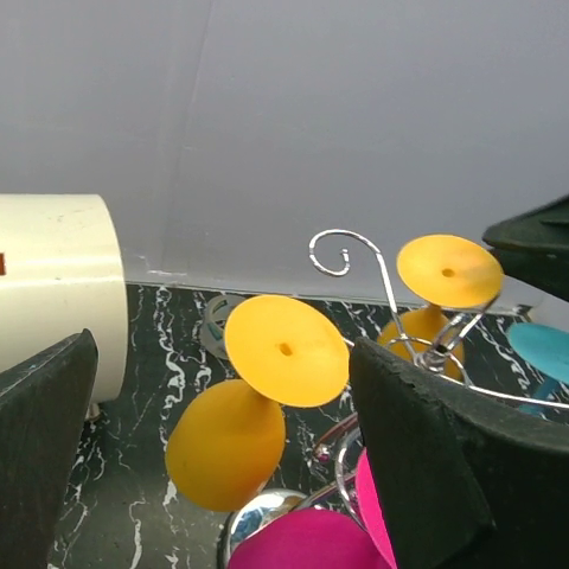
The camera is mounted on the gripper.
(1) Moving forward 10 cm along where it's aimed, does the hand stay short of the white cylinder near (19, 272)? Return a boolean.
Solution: True
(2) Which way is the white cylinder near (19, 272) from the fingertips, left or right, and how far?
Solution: Lining my fingers up with the white cylinder near (19, 272) takes a sideways move of 180 mm left.
